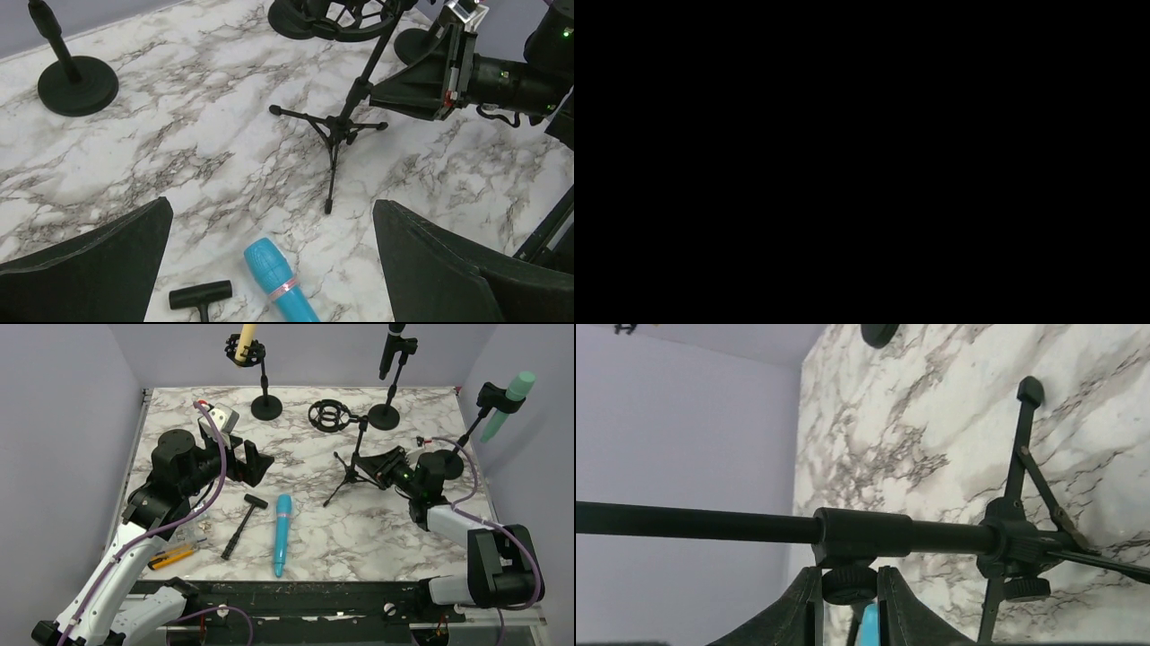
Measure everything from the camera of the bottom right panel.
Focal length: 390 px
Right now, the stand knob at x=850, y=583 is 0.5 inches from the gripper tips.
